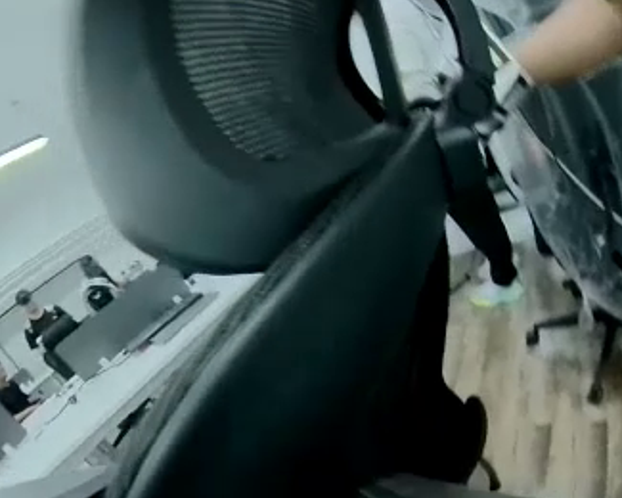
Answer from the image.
1. Find the distance between pixel (494, 372) and the camera. [cm] Return JSON.
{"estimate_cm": 112}
2. what depth is pixel (62, 217) at
[cm] Return JSON.
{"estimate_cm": 319}
3. How far do you reckon pixel (48, 94) is from pixel (488, 309)? [cm] Return JSON.
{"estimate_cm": 449}
4. Has pixel (119, 347) got more than 59 cm of space between it and the camera? Return JSON.
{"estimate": true}
